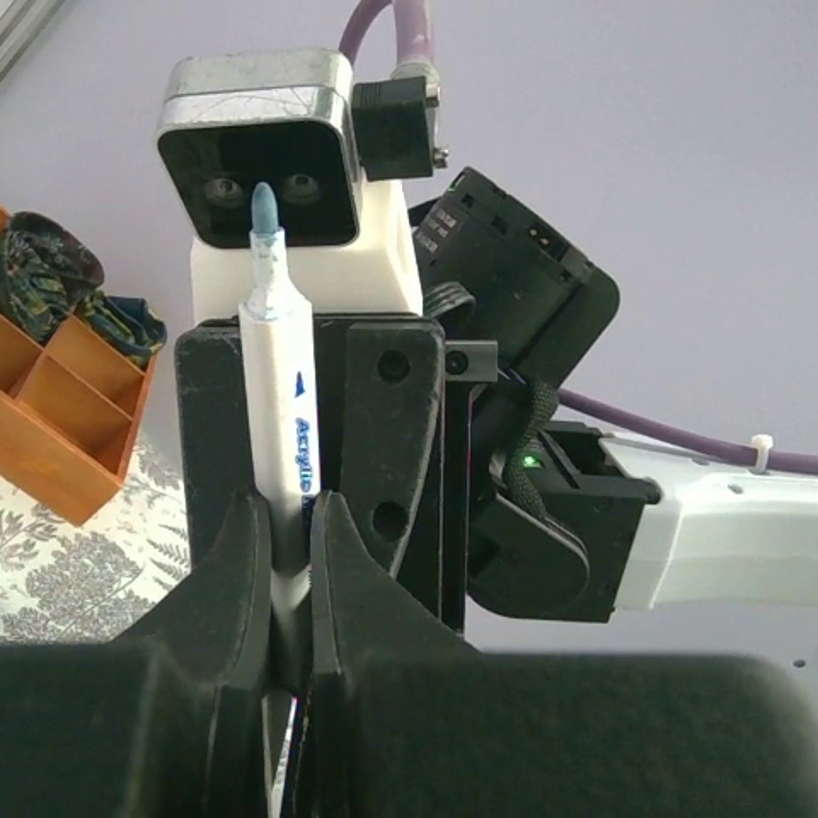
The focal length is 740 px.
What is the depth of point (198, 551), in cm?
16.4
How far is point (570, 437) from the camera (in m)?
0.298
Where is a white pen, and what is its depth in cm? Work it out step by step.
Location: (278, 345)
Edge pixels: (250, 435), (317, 431)
Apparent size = sqrt((317 - 250)^2 + (435 - 431)^2) = 67 px
Real size ≈ 1.2 cm
Depth = focal length * real size / apparent size = 740 * 1.2 / 67 = 13.3 cm
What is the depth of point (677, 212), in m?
0.621
